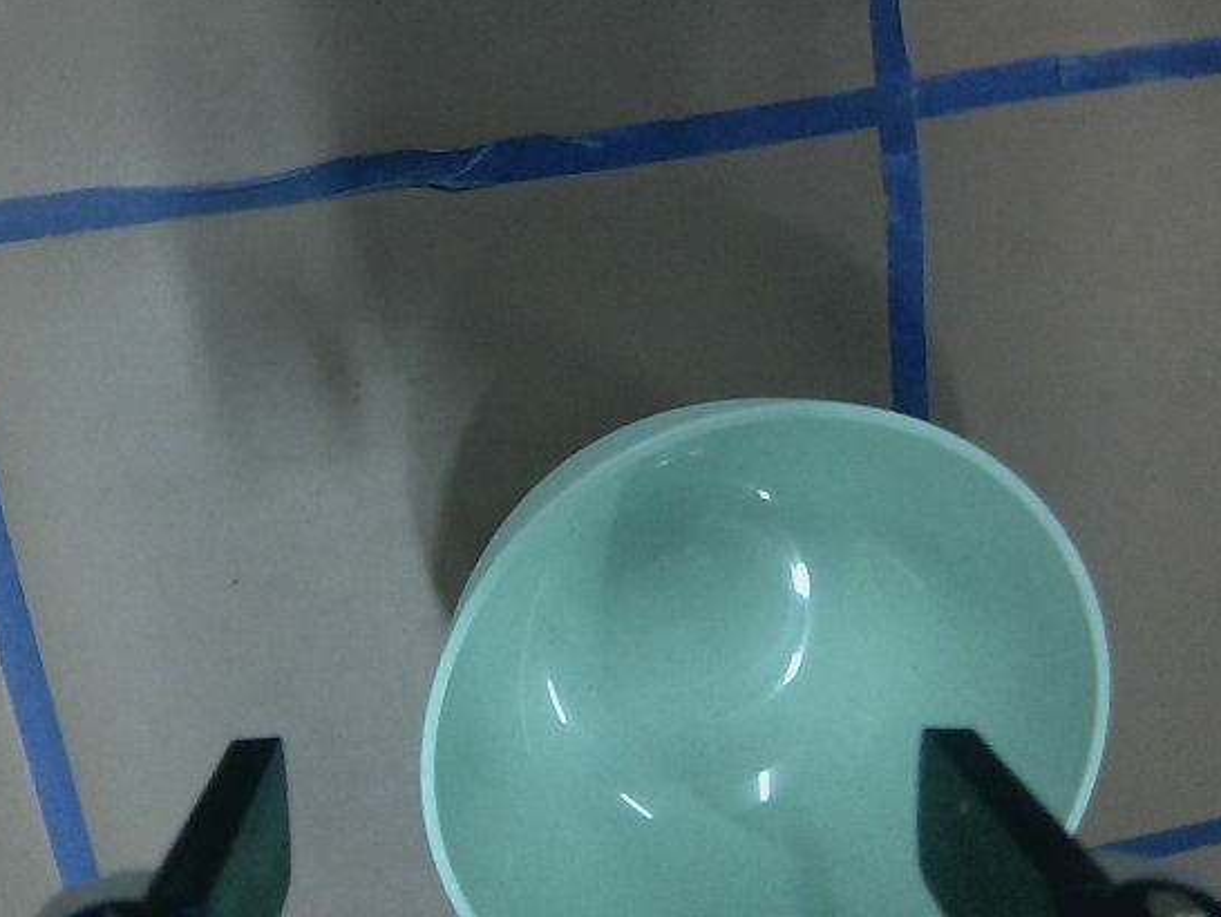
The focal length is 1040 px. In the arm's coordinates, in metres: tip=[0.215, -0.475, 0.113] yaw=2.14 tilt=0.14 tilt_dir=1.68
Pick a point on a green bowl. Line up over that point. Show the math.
Green bowl: at (716, 631)
Spot straight below the gripper: (510, 529)
Offset right in the picture ≈ 0.053 m
Offset up in the picture ≈ -0.028 m
Picture right, in the arm's axes = (cos(yaw), sin(yaw)) = (cos(2.14), sin(2.14)) = (-0.539, 0.842)
Picture up, in the arm's axes = (-sin(yaw), cos(yaw)) = (-0.842, -0.539)
Move = offset right × picture right + offset up × picture up = 0.053 × (-0.539, 0.842) + (-0.028) × (-0.842, -0.539) = (-0.005, 0.060) m
New position = tip + move = (0.215, -0.475) + (-0.005, 0.060) = (0.210, -0.415) m
Length of the move = √((-0.005)² + 0.060²) = 0.060 m
Lined up before the move (within 0.02 m)? 0.060 ≥ 0.02, so no
